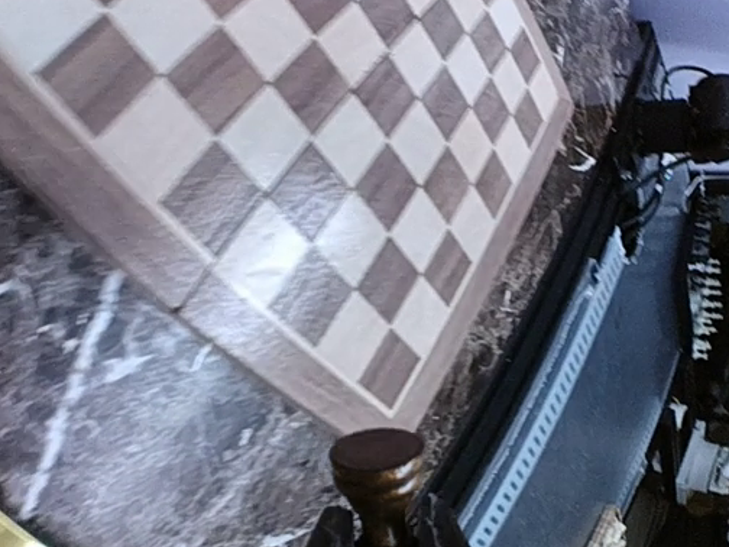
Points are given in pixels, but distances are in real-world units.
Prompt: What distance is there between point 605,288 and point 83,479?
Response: About 46.4 cm.

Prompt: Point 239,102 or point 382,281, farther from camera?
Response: Looks like point 382,281.

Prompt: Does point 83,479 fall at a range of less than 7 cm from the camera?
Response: nope

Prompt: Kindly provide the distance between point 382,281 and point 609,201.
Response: Straight line: 34.4 cm.

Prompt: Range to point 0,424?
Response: Somewhere near 14.1 cm.

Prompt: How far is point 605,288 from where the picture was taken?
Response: The depth is 45.8 cm.

